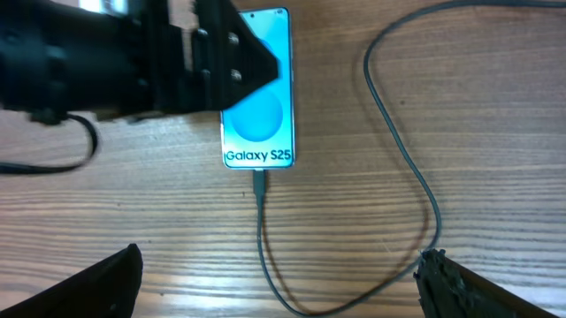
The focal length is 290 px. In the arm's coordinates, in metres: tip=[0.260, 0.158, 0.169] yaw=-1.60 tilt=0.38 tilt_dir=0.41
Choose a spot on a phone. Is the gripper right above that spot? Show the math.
Phone: pixel (258, 122)
Where the gripper would land: (312, 179)
Gap right in the image ≈ -0.052 m
Gap up in the image ≈ 0.054 m
Image right, in the arm's axes = (cos(yaw), sin(yaw)) = (cos(-1.60), sin(-1.60)) = (-0.029, -1.000)
Image up, in the arm's axes = (-sin(yaw), cos(yaw)) = (1.000, -0.029)
Move = gap right × image right + gap up × image up = -0.052 × (-0.029, -1.000) + 0.054 × (1.000, -0.029) = (0.056, 0.050) m
Target = tip + move = (0.260, 0.158) + (0.056, 0.050) = (0.316, 0.208) m
Distance to move = √(0.056² + 0.050²) = 0.075 m
Lined up (within 0.02 m)? 0.075 ≥ 0.02, so no
